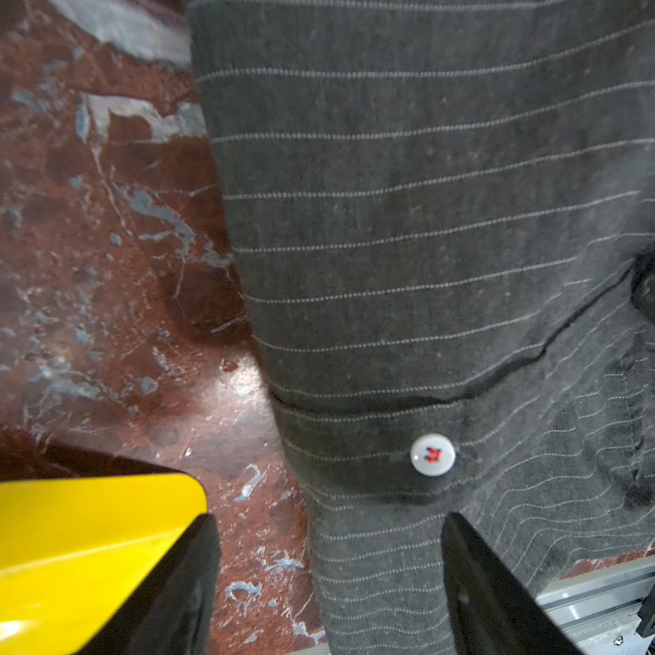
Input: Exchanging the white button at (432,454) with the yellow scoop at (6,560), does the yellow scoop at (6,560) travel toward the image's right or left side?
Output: right
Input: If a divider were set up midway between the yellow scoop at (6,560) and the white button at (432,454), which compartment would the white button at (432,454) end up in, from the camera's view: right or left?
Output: right
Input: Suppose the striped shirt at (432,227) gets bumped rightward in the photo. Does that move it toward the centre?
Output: no
